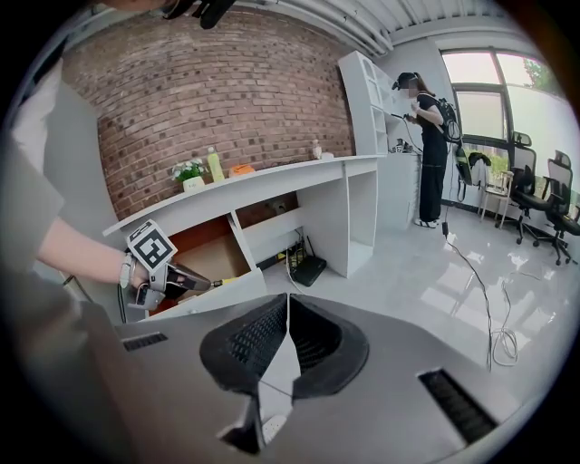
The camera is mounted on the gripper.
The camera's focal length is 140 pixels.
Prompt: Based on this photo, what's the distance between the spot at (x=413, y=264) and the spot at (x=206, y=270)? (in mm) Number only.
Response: 1263

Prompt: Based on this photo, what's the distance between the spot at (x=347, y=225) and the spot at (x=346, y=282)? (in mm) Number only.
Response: 404

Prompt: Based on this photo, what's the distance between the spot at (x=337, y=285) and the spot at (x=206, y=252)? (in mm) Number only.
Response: 781

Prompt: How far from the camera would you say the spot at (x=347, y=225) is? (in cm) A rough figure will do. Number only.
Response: 70

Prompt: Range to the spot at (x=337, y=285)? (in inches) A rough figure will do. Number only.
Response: 33

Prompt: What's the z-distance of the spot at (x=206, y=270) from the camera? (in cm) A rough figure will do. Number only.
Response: 40

